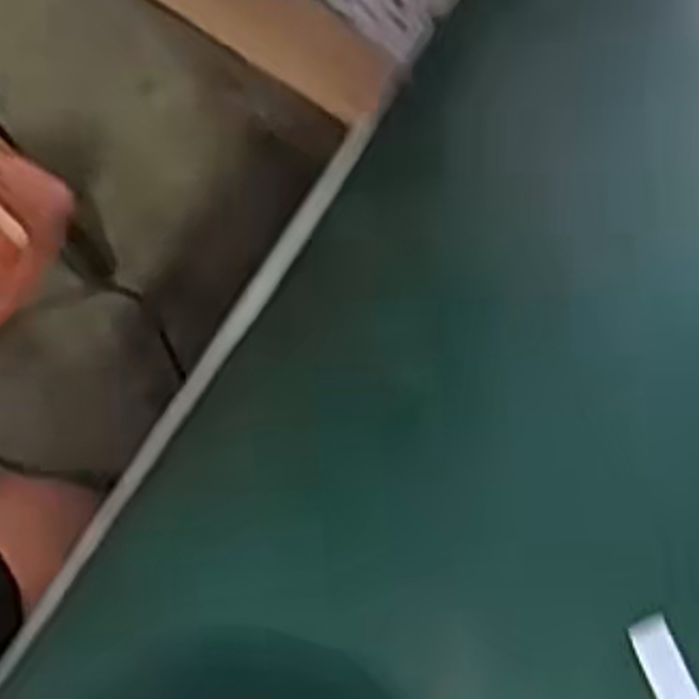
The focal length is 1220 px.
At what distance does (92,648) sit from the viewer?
1.481ft

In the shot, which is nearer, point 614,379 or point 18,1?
point 614,379

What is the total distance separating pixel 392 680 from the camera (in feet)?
1.521

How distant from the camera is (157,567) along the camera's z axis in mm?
466

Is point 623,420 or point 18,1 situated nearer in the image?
point 623,420

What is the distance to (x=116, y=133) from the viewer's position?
1.246 metres

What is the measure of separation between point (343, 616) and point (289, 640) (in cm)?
2.3

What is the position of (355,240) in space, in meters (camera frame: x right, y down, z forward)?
(0.003, -0.044, 0.489)

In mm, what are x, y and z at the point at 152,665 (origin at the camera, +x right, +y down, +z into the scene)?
(-73, 117, 449)

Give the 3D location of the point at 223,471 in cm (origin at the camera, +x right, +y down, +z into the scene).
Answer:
(-4.9, 4.8, 47.9)

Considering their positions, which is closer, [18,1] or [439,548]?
[439,548]

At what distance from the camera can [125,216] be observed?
1.268 m

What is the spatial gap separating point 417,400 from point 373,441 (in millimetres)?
25

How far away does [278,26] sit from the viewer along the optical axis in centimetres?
90.0

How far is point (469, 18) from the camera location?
51.5 centimetres

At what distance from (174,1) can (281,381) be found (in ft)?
1.576

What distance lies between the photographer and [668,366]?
49.0 cm

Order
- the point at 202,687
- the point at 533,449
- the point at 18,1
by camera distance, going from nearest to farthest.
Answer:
the point at 202,687, the point at 533,449, the point at 18,1

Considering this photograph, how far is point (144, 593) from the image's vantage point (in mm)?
461

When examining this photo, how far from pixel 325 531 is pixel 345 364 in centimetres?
6.7

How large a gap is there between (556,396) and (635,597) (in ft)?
0.278

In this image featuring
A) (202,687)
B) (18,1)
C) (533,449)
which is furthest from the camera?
(18,1)

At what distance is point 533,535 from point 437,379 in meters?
0.073
